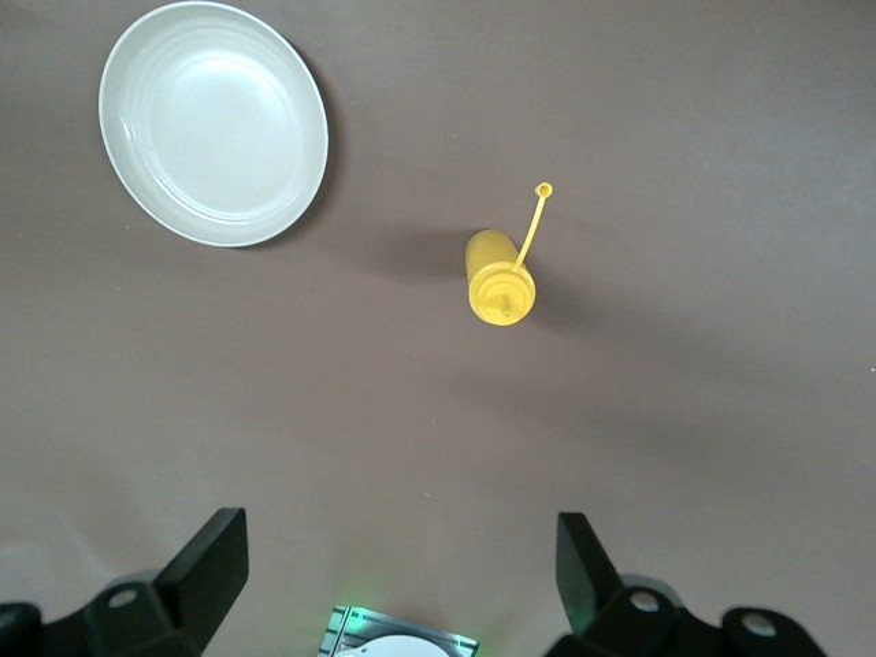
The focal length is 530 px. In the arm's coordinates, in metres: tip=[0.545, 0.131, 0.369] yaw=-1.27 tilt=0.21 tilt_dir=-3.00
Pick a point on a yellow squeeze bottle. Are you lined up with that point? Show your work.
Yellow squeeze bottle: pixel (500, 279)
Spot straight below the gripper: (439, 269)
Error right in the picture ~ 0.046 m
Error up in the picture ~ 0.024 m
Picture right, in the arm's axes = (cos(yaw), sin(yaw)) = (cos(-1.27), sin(-1.27)) = (0.296, -0.955)
Picture up, in the arm's axes = (-sin(yaw), cos(yaw)) = (0.955, 0.296)
Move = error right * picture right + error up * picture up = 0.046 * (0.296, -0.955) + 0.024 * (0.955, 0.296) = (0.037, -0.037) m
Goal = tip + move = (0.545, 0.131) + (0.037, -0.037) = (0.582, 0.094) m
Distance to move = sqrt(0.037**2 + (-0.037)**2) = 0.052 m
Lined up (within 0.02 m)? 0.052 >= 0.02, so no
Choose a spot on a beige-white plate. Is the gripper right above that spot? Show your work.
Beige-white plate: pixel (212, 123)
Spot straight below the gripper: (439, 269)
Error right in the picture ~ -0.201 m
Error up in the picture ~ 0.135 m
Picture right, in the arm's axes = (cos(yaw), sin(yaw)) = (cos(-1.27), sin(-1.27)) = (0.296, -0.955)
Picture up, in the arm's axes = (-sin(yaw), cos(yaw)) = (0.955, 0.296)
Move = error right * picture right + error up * picture up = -0.201 * (0.296, -0.955) + 0.135 * (0.955, 0.296) = (0.069, 0.232) m
Goal = tip + move = (0.545, 0.131) + (0.069, 0.232) = (0.614, 0.363) m
Distance to move = sqrt(0.069**2 + 0.232**2) = 0.242 m
Lined up (within 0.02 m)? 0.242 >= 0.02, so no
